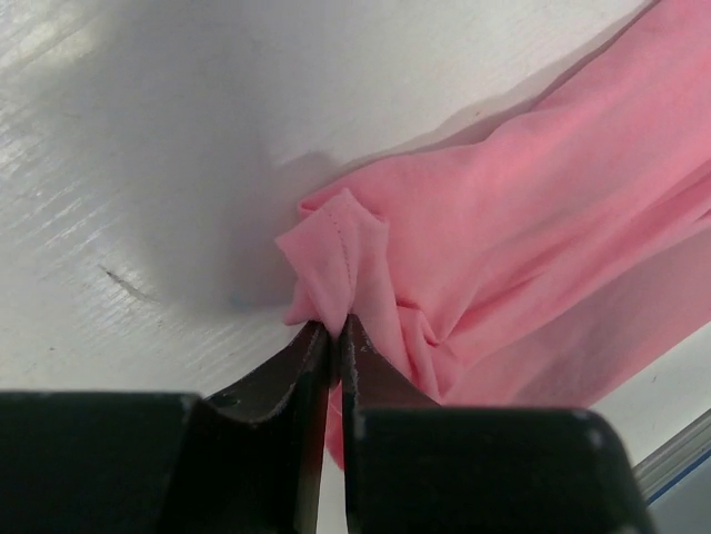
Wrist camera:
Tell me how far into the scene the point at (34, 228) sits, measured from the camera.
Estimated at 4.5 inches.
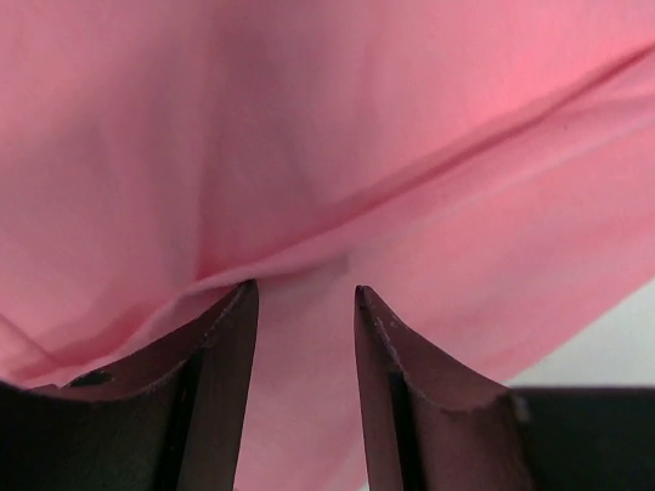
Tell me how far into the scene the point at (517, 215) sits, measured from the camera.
Estimated at 7.1 inches.
